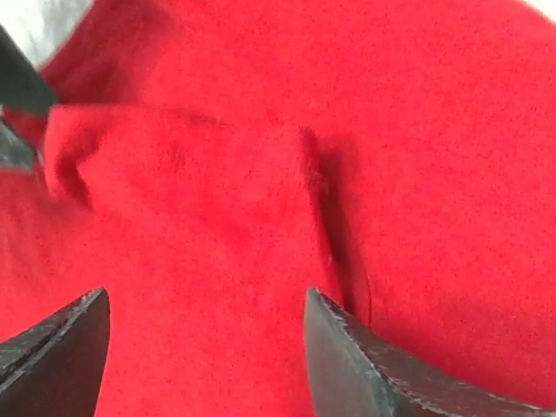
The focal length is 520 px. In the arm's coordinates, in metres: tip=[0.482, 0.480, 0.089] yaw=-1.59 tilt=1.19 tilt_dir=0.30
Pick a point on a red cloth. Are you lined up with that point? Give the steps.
Red cloth: pixel (304, 108)
Spot straight below the gripper: (308, 314)
Error right in the image ≈ 0.002 m
Error up in the image ≈ 0.083 m
Image right, in the arm's axes = (cos(yaw), sin(yaw)) = (cos(-1.59), sin(-1.59)) = (-0.019, -1.000)
Image up, in the arm's axes = (-sin(yaw), cos(yaw)) = (1.000, -0.019)
Move = error right · image right + error up · image up = 0.002 · (-0.019, -1.000) + 0.083 · (1.000, -0.019) = (0.083, -0.004) m
Goal = tip + move = (0.482, 0.480) + (0.083, -0.004) = (0.565, 0.476) m
Distance to move = √(0.083² + (-0.004)²) = 0.083 m
Lined up (within 0.02 m)? 0.083 ≥ 0.02, so no
